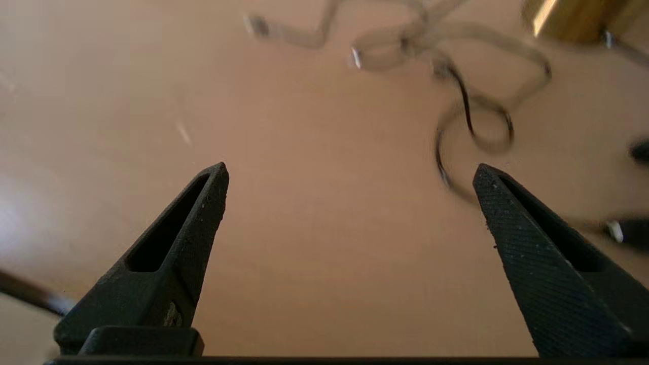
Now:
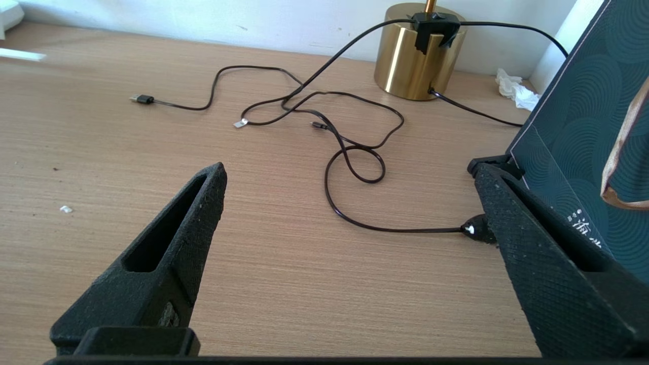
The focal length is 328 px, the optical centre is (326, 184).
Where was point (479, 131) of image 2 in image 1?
out of view
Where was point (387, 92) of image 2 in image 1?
[538, 28]
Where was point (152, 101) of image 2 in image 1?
[264, 24]
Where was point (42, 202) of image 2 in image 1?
[167, 127]
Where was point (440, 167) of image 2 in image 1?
[591, 140]
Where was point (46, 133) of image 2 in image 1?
[172, 57]
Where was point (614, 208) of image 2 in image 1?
out of view
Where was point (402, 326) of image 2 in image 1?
[501, 322]
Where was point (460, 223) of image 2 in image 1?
[600, 216]
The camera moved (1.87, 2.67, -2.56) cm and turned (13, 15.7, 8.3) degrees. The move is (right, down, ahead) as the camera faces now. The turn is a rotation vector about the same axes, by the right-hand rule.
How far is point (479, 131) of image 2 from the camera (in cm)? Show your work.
Match in image 1: out of view, so can't triangulate
Depth ≈ 46.3 cm
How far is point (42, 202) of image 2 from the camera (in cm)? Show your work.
Match in image 1: (167, 127)
Lens distortion: small
Without the rotation = (167, 127) rotated by (-13, -15.7, -8.3) degrees = (34, 234)
Shift in y = 234 - 202 = 32 px
Pixels from centre = 234 - 184 = 50 px
Depth = (focal length * move down - pixels from centre * move ahead) / shift = (328 * 2.67 - 50 * (-2.56)) / 32 = (875.76 - (-128)) / 32 = 1003.76 / 32 = 31.4 cm
